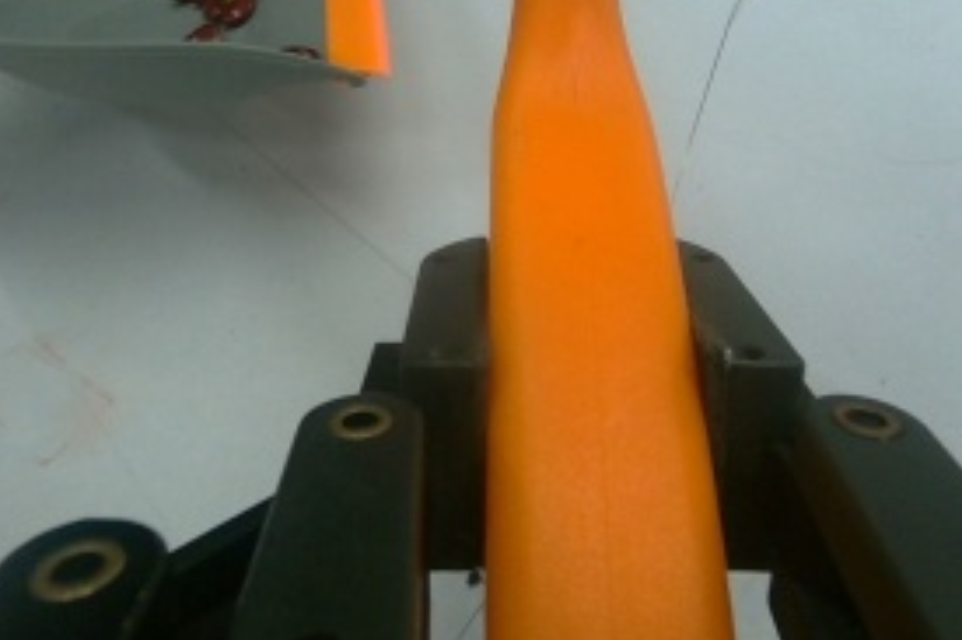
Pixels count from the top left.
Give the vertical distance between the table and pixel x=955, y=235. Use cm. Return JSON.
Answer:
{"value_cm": 0.0}
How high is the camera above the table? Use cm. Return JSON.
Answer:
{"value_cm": 17.6}
